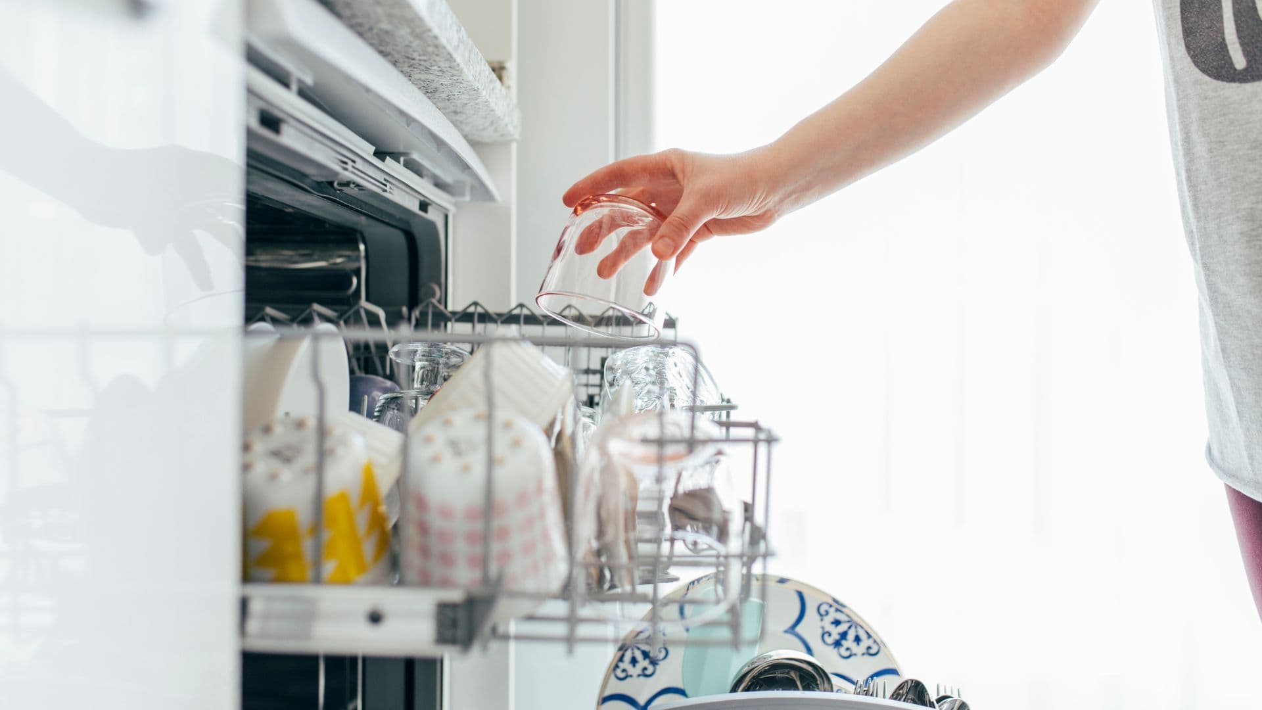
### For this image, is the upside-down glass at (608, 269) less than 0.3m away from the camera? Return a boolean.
false

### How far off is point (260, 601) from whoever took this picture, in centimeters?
32.5cm

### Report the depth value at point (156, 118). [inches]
11.7in

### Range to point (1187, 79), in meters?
0.628m

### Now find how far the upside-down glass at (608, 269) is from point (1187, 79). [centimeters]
42.0cm

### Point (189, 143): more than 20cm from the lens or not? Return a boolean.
true

